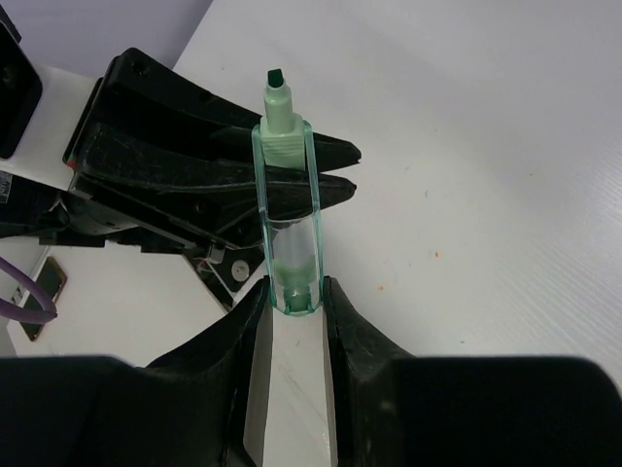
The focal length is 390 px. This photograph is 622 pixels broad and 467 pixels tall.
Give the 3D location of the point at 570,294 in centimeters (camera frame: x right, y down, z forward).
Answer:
(23.0, 5.2, 34.0)

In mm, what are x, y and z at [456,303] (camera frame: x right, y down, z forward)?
(144, 67, 386)

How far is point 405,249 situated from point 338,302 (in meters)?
0.312

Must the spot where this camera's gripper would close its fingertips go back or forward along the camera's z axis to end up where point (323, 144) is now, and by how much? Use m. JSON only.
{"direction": "forward", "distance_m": 0.037}

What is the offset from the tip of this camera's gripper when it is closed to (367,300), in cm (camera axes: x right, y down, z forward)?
(6.7, 5.2, 28.2)

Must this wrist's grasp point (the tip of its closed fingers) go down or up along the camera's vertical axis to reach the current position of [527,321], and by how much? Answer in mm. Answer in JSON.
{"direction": "down", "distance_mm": 60}

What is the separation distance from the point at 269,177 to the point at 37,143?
0.103m

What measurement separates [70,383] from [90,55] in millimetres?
671

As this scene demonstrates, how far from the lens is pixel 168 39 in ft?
2.017

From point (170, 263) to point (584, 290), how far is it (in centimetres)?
52.2

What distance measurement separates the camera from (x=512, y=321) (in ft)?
1.182

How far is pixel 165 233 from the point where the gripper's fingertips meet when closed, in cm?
8.9

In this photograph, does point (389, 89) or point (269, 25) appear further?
point (269, 25)

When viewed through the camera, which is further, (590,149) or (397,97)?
(397,97)

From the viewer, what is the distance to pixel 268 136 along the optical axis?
0.146 metres

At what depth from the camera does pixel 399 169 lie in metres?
0.423

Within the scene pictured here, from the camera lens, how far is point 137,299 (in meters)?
0.618

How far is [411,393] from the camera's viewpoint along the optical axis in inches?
1.27

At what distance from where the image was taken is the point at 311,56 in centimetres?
48.6

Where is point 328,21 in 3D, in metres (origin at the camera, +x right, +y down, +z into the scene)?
(0.019, -0.268, 0.478)

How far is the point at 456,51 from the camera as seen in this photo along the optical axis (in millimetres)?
401

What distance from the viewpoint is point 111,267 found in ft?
2.146

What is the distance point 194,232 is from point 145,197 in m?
0.034

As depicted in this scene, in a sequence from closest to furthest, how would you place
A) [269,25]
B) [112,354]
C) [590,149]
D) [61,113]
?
[61,113]
[590,149]
[269,25]
[112,354]

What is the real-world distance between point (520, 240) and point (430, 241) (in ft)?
0.277

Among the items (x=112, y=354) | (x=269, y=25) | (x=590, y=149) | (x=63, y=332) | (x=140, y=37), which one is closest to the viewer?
(x=590, y=149)

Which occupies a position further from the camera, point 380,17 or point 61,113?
point 380,17
